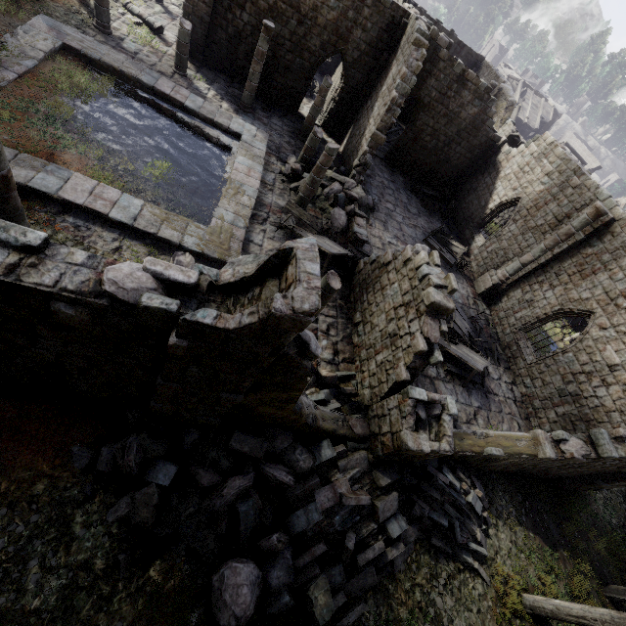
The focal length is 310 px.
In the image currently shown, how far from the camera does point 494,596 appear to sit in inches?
348

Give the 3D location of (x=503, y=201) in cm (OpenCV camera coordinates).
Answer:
(1175, -686, 1933)

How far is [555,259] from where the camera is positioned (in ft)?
50.8

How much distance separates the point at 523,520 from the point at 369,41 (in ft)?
76.2

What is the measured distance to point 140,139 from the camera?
1252 centimetres

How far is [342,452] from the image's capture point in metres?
7.91

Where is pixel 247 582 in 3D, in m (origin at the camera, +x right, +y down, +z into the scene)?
(-1.22, 5.05, 5.86)

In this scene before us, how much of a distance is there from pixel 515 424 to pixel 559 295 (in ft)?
21.0

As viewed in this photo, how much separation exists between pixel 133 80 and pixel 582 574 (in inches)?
1010

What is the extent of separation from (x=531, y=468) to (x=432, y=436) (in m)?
6.19

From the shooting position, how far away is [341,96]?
749 inches

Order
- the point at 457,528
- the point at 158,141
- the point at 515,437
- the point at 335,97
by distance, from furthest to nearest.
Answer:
1. the point at 335,97
2. the point at 158,141
3. the point at 515,437
4. the point at 457,528

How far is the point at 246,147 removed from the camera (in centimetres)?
1469

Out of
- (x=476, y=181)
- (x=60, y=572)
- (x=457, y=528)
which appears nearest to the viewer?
(x=60, y=572)

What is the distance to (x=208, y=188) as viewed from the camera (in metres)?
12.8

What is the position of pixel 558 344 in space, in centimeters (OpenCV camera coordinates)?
(1797, 232, 2286)

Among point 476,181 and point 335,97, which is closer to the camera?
point 335,97

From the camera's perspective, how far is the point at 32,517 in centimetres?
536

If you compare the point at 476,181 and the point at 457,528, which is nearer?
the point at 457,528

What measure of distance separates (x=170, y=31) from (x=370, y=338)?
20.9 meters

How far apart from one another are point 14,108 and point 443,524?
60.5ft

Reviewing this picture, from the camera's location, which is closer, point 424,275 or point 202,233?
point 424,275

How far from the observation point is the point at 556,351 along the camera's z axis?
14188 millimetres
